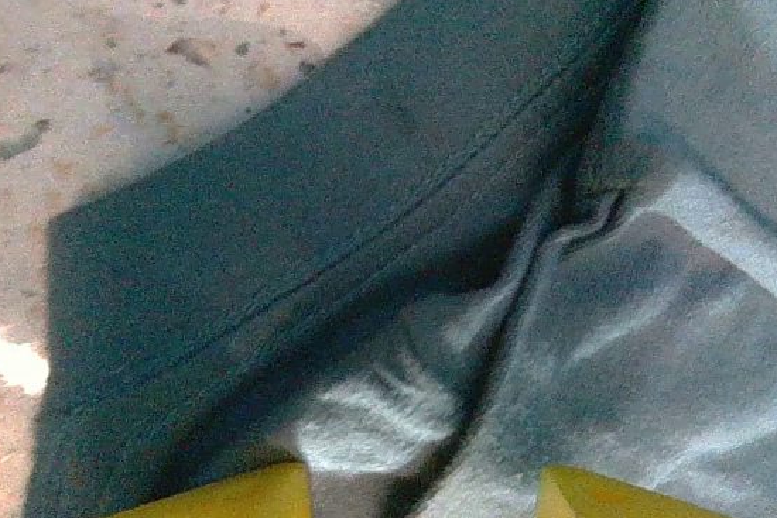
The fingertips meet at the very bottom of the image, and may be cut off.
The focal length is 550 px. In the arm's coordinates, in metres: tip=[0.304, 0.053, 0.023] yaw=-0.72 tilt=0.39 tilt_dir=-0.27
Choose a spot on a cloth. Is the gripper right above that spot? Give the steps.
Cloth: at (548, 227)
Going straight down, the gripper lands at: (418, 485)
Gap right in the picture: about 0.024 m
Gap up in the picture: about 0.044 m
Picture right, in the arm's axes = (cos(yaw), sin(yaw)) = (cos(-0.72), sin(-0.72)) = (0.752, -0.659)
Picture up, in the arm's axes = (-sin(yaw), cos(yaw)) = (0.659, 0.752)
Move = gap right * picture right + gap up * picture up = 0.024 * (0.752, -0.659) + 0.044 * (0.659, 0.752) = (0.047, 0.017) m
Goal = tip + move = (0.304, 0.053) + (0.047, 0.017) = (0.351, 0.070) m
Distance to move = sqrt(0.047^2 + 0.017^2) = 0.050 m
Lined up (within 0.02 m)? 0.050 >= 0.02, so no
